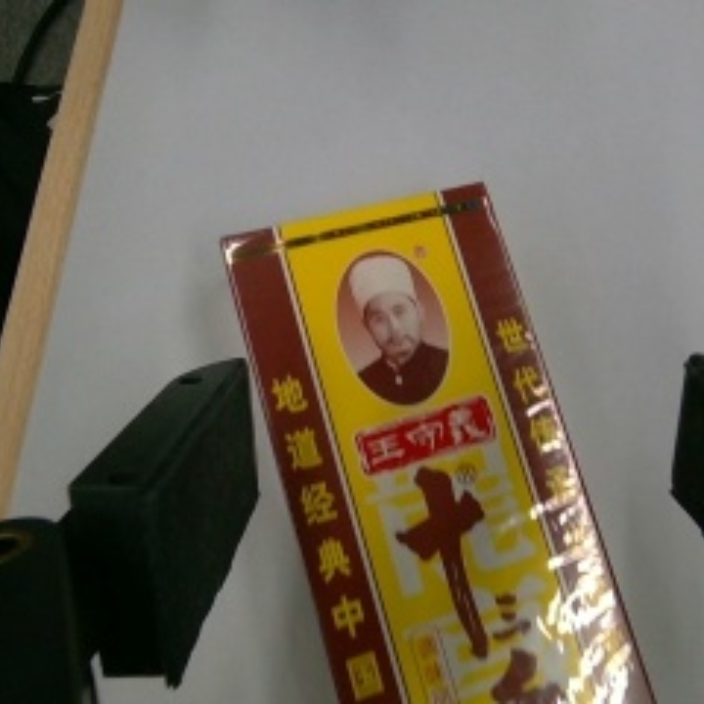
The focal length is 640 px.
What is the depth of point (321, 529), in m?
0.123
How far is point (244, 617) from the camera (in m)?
0.141
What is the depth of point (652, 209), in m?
0.178
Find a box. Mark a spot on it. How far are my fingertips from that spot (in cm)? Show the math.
Where the fingertips would meet: pixel (463, 388), depth: about 11.2 cm
Box: pixel (462, 585), depth: about 12.5 cm
Ahead = object depth - fingertip depth = 12.5 - 11.2 = 1.3 cm
Right of the fingertips: about 0.1 cm
Down from the fingertips: about 3.9 cm
Total distance = sqrt(ahead^2 + right^2 + down^2) = sqrt(1.3^2 + 0.1^2 + 3.9^2) = 4.1 cm
